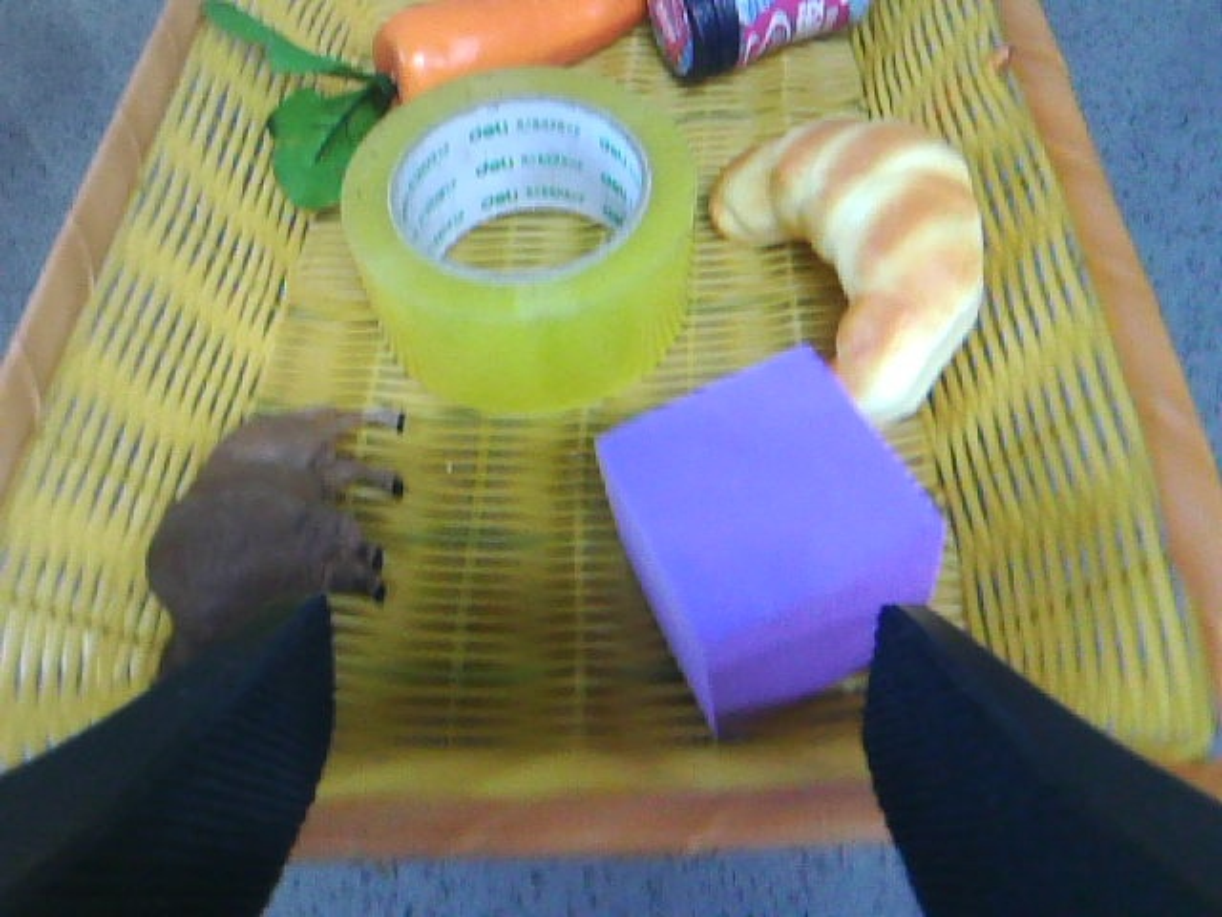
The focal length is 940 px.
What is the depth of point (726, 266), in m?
0.33
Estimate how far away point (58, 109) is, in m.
0.40
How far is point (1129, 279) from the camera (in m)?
0.24
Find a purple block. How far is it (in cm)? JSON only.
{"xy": [774, 520], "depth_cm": 20.7}
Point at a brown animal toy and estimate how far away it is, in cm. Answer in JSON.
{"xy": [256, 539], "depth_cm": 24.1}
